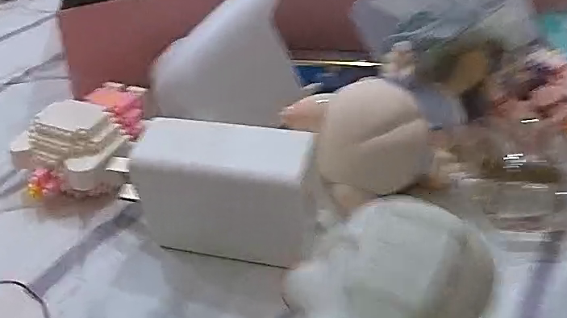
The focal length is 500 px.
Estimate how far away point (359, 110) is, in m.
0.16
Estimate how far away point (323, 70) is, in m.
0.21
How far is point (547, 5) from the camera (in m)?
0.26
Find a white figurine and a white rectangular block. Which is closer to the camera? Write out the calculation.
White figurine: pixel (402, 267), depth ~ 9.7 cm
White rectangular block: pixel (227, 191), depth ~ 12.7 cm
Depths: 9.7 < 12.7
Answer: white figurine
